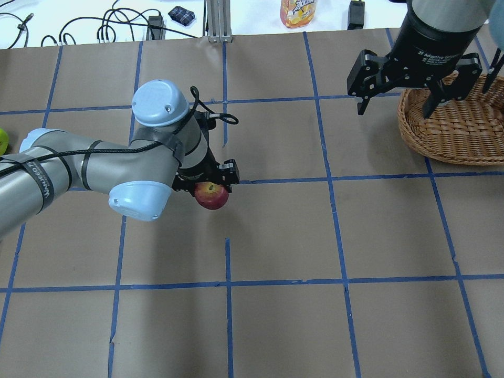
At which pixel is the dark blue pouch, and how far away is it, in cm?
(185, 17), 120.4 cm
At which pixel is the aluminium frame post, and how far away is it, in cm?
(218, 11), 97.2 cm
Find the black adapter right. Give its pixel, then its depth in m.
(356, 10), 1.176 m
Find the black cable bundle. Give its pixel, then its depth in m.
(151, 19), 1.213 m
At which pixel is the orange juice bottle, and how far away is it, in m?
(294, 14), 1.135 m
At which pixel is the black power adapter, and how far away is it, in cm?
(156, 28), 118.4 cm
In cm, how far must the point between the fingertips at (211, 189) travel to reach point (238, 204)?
9.4
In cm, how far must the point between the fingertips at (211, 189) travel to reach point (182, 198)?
10.1
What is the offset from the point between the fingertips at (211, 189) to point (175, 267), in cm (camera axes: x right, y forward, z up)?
-7.8, 0.5, -17.0
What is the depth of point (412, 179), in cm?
86.3
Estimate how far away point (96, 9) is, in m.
1.275
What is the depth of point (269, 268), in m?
0.794
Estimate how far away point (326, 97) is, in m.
0.969
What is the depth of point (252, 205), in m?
0.858
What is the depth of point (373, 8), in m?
1.206
